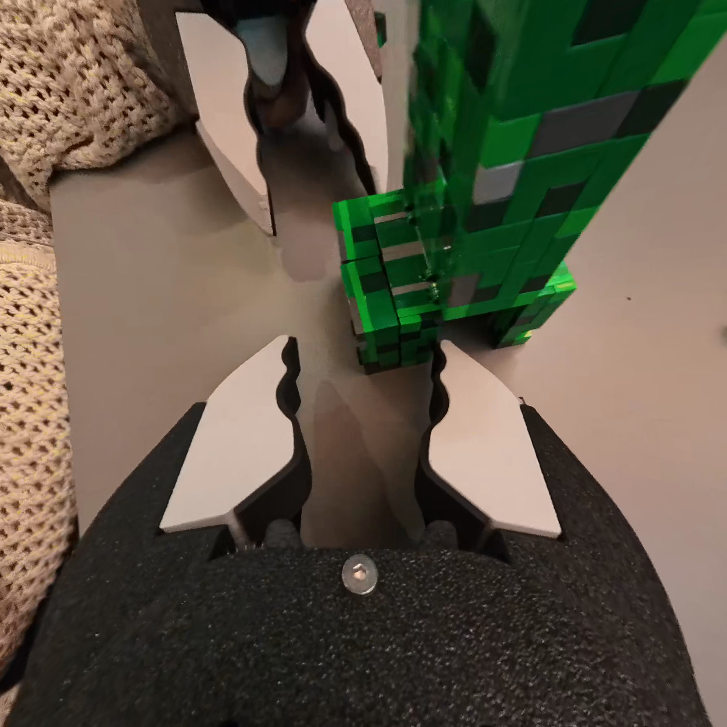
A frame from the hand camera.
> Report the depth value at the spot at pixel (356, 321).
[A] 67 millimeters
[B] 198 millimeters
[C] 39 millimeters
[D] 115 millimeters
D
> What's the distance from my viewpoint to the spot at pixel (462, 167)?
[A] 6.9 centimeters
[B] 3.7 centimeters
A
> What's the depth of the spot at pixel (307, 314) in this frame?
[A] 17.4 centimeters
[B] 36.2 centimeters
A
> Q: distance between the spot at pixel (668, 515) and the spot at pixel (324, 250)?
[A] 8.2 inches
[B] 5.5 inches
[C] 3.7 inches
A
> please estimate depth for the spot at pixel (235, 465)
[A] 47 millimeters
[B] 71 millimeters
B
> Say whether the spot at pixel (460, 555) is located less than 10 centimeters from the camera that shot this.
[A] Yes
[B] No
A
